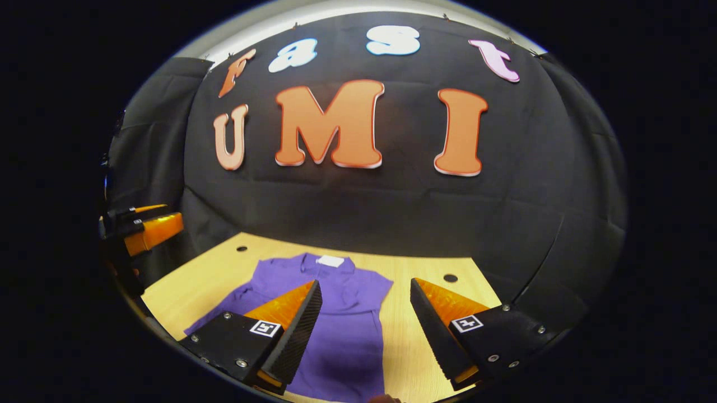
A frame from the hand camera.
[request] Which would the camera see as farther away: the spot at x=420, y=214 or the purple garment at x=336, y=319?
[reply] Of the spot at x=420, y=214 and the purple garment at x=336, y=319, the more distant from the viewpoint is the spot at x=420, y=214.
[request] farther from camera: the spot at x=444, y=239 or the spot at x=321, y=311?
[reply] Comparing the spot at x=321, y=311 and the spot at x=444, y=239, the more distant object is the spot at x=444, y=239.
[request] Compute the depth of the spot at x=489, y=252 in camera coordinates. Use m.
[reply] Relative to the camera, the spot at x=489, y=252 sits at a depth of 0.584 meters.
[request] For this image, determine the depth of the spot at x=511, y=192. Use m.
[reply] The camera's distance to the spot at x=511, y=192 comes out to 0.462 meters.
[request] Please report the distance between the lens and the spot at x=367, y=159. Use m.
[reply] The estimated depth of the spot at x=367, y=159 from the camera is 0.502 meters.
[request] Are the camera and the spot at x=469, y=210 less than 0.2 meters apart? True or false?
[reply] false
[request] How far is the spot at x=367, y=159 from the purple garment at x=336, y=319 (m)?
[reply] A string stretched from the spot at x=367, y=159 to the purple garment at x=336, y=319 would measure 0.488 meters.
